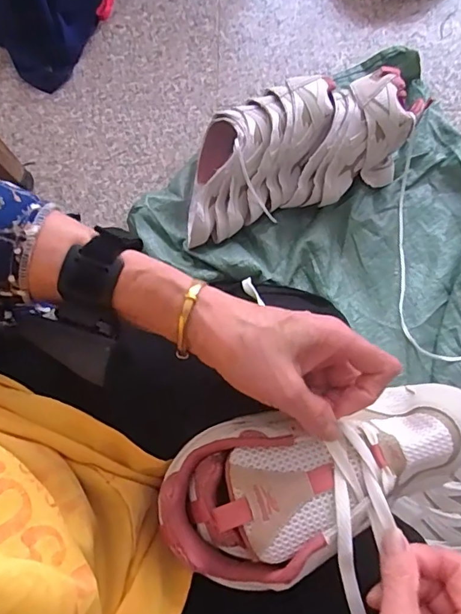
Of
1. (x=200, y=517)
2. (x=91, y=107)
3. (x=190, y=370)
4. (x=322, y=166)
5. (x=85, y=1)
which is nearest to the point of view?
(x=200, y=517)

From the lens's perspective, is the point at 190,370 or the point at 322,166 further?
the point at 322,166

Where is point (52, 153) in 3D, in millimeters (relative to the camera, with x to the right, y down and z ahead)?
(-378, -327, 985)

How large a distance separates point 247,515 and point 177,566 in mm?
86

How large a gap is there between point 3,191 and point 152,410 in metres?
0.211

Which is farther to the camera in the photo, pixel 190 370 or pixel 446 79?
pixel 446 79

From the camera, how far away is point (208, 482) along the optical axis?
0.335 meters

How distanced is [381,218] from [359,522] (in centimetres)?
67.6

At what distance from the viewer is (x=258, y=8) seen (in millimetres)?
1151

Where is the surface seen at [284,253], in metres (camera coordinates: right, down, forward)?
(0.103, -0.102, 0.884)

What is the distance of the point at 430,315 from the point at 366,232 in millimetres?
192

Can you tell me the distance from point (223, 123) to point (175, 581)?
733mm

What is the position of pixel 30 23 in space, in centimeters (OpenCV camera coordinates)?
(-47.6, -67.6, 109.7)

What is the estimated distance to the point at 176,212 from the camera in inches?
34.13

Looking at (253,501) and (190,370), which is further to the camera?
(190,370)

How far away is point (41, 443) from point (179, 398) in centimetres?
11.6

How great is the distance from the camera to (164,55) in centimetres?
109.9

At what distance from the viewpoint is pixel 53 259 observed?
29.0cm

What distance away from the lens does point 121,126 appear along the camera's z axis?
1010 mm

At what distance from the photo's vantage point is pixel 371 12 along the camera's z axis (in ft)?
3.734

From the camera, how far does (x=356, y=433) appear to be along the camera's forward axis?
0.336 meters

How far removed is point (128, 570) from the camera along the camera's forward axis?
33.8 centimetres

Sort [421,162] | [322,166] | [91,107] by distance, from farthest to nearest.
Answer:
[91,107], [421,162], [322,166]
